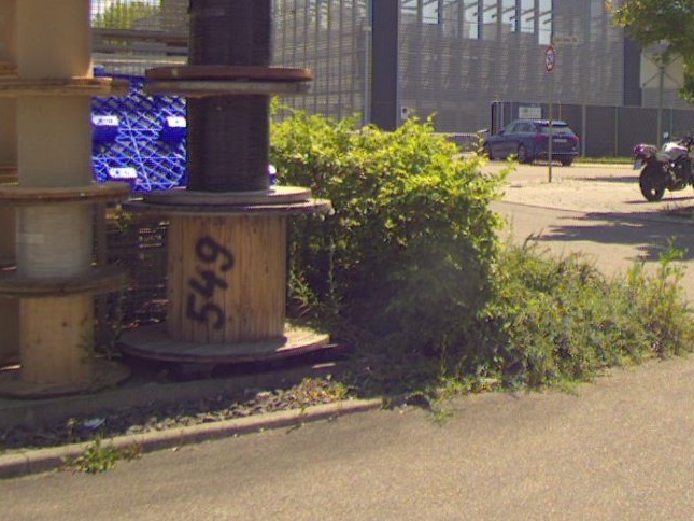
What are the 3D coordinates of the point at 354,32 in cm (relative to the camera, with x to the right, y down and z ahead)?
(40, -1057, 5092)

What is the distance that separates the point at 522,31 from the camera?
54424 millimetres

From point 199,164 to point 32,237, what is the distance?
1039 mm

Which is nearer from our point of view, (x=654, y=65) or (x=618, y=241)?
(x=618, y=241)

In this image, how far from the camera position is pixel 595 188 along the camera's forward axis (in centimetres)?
2075

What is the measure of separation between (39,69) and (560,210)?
11.8 m

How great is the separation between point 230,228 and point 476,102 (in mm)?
48173

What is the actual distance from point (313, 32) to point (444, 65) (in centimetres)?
724

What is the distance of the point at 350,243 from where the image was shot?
24.3 ft

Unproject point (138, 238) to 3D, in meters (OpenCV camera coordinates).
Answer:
(-1.46, -0.17, 7.74)

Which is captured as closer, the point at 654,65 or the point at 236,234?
the point at 236,234

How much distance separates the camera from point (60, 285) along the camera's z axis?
572cm

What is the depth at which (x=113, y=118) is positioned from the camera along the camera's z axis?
7.08 metres

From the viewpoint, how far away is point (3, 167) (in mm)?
6295

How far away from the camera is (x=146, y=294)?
22.8 ft

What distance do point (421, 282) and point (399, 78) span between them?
4528 cm

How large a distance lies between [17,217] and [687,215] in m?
11.5

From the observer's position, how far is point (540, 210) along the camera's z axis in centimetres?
1658

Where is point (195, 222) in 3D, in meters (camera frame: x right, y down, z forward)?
(-0.86, -0.22, 6.25)

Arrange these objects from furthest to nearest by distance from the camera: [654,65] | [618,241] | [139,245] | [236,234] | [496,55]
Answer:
1. [496,55]
2. [654,65]
3. [618,241]
4. [139,245]
5. [236,234]

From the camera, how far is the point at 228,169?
6270mm

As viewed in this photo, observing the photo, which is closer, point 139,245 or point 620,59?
point 139,245

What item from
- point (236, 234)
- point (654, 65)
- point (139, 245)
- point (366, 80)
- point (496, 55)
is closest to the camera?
point (236, 234)
